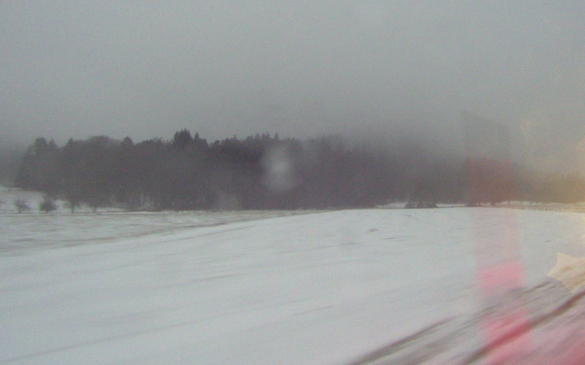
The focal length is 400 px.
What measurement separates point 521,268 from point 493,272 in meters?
1.12

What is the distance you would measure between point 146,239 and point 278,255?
8.95 m

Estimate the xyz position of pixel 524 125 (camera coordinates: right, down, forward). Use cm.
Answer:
(220, -51, 377)

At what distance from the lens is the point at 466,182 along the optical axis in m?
3.92

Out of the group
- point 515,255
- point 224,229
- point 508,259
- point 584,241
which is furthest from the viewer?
point 224,229

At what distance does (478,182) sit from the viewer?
3874 mm

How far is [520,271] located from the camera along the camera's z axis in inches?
422

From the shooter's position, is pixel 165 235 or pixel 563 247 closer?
pixel 563 247

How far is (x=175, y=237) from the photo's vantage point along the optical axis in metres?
21.0

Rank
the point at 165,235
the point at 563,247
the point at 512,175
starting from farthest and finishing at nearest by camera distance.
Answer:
the point at 165,235, the point at 563,247, the point at 512,175

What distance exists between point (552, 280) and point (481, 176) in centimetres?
729

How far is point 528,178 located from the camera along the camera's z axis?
366 centimetres

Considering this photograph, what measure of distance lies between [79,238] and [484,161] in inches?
864

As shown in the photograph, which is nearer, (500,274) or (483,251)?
(500,274)

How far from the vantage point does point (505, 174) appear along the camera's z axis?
378cm

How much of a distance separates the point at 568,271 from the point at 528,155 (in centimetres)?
849

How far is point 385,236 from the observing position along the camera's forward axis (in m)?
21.6

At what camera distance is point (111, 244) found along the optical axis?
1819 centimetres

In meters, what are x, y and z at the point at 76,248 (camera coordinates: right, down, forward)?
(-9.12, 2.72, 16.93)

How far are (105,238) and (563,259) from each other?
1962 cm

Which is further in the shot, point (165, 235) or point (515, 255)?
point (165, 235)

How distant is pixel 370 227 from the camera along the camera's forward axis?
93.3 feet

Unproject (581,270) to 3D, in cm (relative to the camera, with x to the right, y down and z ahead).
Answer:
(751, 220, 1019)
